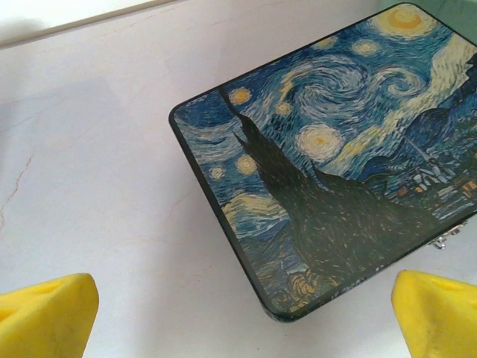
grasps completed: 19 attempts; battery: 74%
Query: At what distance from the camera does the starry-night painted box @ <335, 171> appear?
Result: 7.7 inches.
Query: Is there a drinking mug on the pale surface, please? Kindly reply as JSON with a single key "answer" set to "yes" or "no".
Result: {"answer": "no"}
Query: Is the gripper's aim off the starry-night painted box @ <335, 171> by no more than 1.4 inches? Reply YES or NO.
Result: NO.
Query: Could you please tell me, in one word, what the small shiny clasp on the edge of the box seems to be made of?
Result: Metal
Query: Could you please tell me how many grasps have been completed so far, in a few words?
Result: 19 attempts
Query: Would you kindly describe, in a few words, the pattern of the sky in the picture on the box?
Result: Swirling blue and yellow brushstrokes
